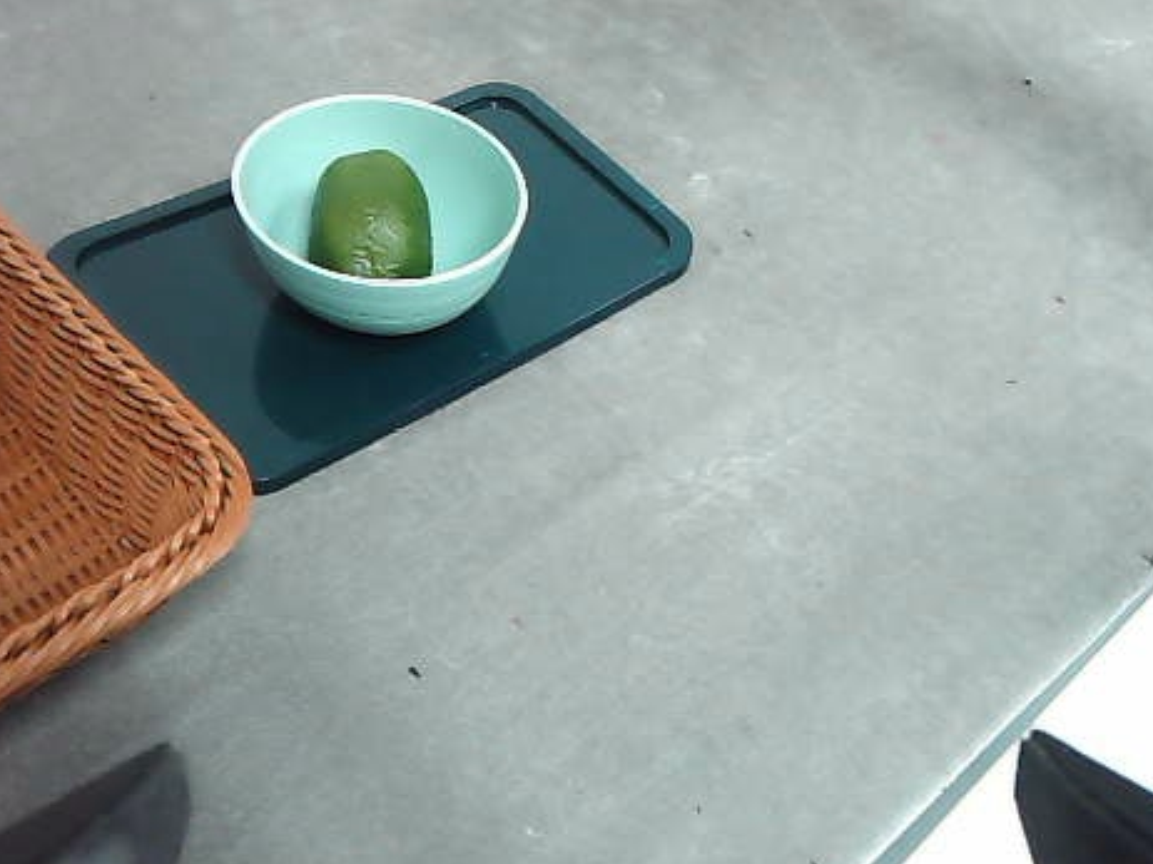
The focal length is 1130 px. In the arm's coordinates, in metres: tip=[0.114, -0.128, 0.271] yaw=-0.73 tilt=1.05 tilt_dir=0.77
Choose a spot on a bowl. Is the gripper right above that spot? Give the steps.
Bowl: at (384, 307)
Spot straight below the gripper: below the image
Gap right in the image: about -0.068 m
Gap up in the image: about 0.303 m
Image right, in the arm's axes = (cos(yaw), sin(yaw)) = (cos(-0.73), sin(-0.73)) = (0.745, -0.667)
Image up, in the arm's axes = (-sin(yaw), cos(yaw)) = (0.667, 0.745)
Move = gap right * image right + gap up * image up = -0.068 * (0.745, -0.667) + 0.303 * (0.667, 0.745) = (0.151, 0.271) m
Target = tip + move = (0.114, -0.128) + (0.151, 0.271) = (0.265, 0.143) m
Distance to move = sqrt(0.151^2 + 0.271^2) = 0.310 m
Lined up (within 0.02 m)? 0.310 >= 0.02, so no
